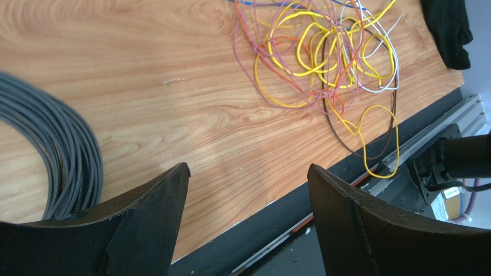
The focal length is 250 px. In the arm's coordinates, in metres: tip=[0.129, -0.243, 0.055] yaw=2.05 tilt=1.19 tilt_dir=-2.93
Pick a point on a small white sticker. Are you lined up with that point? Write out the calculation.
Small white sticker: pixel (450, 192)
Where the gripper would land if lowered straight down: (214, 177)
Offset right in the picture: about 0.418 m
Offset up in the picture: about -0.003 m
Picture right, in the arm's axes = (cos(yaw), sin(yaw)) = (cos(2.05), sin(2.05)) = (-0.461, 0.887)
Picture up, in the arm's axes = (-sin(yaw), cos(yaw)) = (-0.887, -0.461)
Move = offset right * picture right + offset up * picture up = 0.418 * (-0.461, 0.887) + (-0.003) * (-0.887, -0.461) = (-0.190, 0.372) m
Goal = tip + move = (0.129, -0.243) + (-0.190, 0.372) = (-0.061, 0.129) m
Distance to move = sqrt((-0.190)^2 + 0.372^2) = 0.418 m
Lined up (within 0.02 m)? 0.418 >= 0.02, so no
